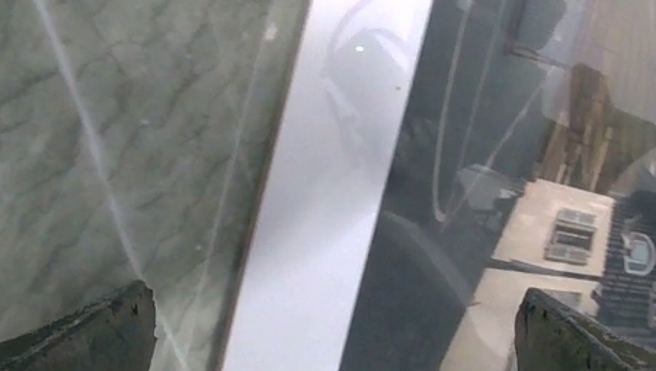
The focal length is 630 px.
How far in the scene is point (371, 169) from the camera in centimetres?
17.7

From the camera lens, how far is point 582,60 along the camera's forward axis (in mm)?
215

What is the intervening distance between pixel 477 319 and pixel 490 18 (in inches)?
3.89

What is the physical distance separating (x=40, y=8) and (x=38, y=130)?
0.03 m

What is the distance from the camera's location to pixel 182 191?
0.506 feet

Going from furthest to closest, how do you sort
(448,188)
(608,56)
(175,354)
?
1. (608,56)
2. (448,188)
3. (175,354)

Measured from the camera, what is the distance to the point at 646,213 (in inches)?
9.94

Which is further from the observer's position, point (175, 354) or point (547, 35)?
point (547, 35)

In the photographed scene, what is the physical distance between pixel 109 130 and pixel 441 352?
4.98 inches

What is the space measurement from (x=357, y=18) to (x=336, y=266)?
6.8 centimetres

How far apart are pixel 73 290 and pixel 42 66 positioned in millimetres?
50

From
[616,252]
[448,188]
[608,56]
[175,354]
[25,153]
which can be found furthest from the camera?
[616,252]

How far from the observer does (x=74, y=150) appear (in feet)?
0.46

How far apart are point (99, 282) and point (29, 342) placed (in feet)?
0.15

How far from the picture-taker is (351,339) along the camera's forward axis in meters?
0.18

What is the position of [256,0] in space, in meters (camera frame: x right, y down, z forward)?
(-0.017, -0.044, 0.155)

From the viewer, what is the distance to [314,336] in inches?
7.01

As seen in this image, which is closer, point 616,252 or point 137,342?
point 137,342

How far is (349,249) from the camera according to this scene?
0.18 metres

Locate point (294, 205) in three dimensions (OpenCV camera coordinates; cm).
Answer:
(-0.9, 0.6, 16.7)

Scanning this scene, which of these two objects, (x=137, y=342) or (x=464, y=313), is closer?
(x=137, y=342)

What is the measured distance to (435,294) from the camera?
19.9 cm

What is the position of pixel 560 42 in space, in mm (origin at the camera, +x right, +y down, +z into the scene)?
(78, -47, 207)
